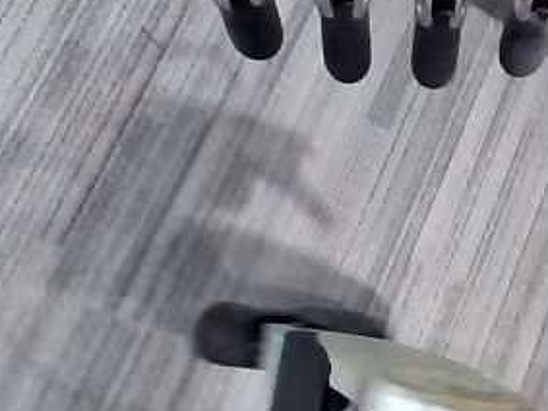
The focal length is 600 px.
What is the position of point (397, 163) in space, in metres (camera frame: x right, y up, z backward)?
(0.136, 0.046, -0.663)

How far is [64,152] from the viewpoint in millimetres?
633

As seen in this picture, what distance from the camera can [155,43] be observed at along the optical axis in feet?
2.141

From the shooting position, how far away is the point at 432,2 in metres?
0.168

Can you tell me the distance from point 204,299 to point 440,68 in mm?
471

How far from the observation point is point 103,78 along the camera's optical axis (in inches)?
25.37

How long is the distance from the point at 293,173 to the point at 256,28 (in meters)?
0.481

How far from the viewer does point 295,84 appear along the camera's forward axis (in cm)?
66.2

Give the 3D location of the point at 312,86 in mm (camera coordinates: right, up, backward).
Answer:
(43, 127, -664)

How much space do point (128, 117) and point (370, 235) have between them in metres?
0.267

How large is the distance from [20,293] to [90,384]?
10.4cm

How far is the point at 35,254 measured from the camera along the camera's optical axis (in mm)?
619

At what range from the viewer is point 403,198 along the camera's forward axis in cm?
66.0

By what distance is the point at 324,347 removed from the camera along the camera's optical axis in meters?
0.313

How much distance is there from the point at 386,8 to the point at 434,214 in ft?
0.774

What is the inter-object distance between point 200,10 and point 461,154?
31.5cm

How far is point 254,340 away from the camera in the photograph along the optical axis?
2.051 feet

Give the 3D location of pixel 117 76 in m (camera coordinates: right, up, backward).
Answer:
(-0.147, 0.123, -0.645)
